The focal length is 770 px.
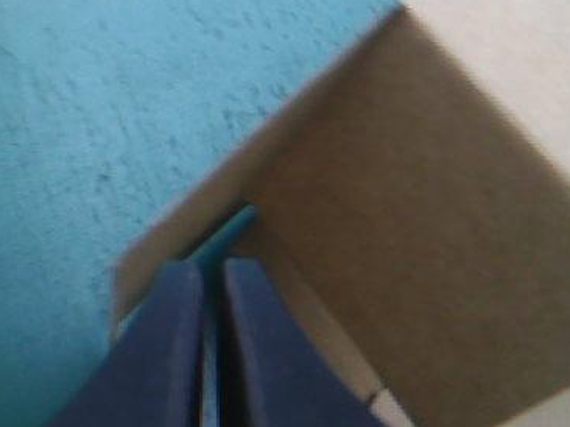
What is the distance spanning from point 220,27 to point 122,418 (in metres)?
0.363

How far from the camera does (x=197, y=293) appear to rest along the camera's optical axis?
0.105 meters

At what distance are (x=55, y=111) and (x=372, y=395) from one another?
211 millimetres

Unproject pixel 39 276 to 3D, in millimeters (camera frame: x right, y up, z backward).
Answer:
(-117, -30, -366)

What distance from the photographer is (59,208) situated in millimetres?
376

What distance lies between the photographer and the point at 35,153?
37.8cm

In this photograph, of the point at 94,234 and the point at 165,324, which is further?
the point at 94,234

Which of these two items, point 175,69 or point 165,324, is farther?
point 175,69

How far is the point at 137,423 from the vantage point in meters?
0.076

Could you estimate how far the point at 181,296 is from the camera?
0.340 feet

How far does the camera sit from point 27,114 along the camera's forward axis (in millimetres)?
381

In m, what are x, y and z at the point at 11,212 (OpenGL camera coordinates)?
(-0.133, 0.000, -0.369)

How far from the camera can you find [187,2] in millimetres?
417

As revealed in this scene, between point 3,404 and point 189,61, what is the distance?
0.631 ft

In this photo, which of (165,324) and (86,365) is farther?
(86,365)

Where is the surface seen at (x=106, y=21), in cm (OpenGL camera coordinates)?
(-9.6, 10.4, -40.3)

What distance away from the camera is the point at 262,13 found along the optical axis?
0.426 metres

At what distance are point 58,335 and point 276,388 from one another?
300mm

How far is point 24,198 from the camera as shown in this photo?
0.372 metres

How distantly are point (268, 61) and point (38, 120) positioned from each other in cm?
12.9
